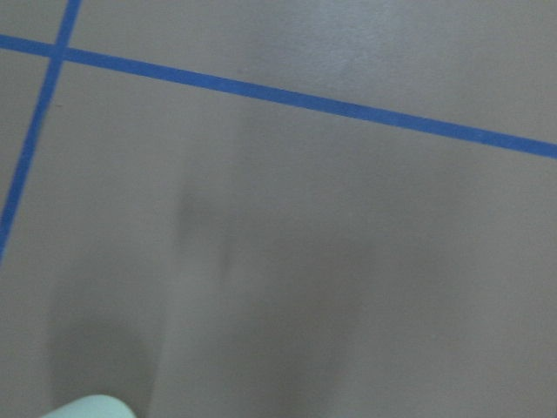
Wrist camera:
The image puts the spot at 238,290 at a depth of 279 mm.
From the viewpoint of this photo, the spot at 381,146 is 288 mm away.
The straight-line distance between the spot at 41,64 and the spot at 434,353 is 348 mm.
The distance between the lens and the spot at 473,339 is 277 mm.
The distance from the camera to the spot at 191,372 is 275 mm.
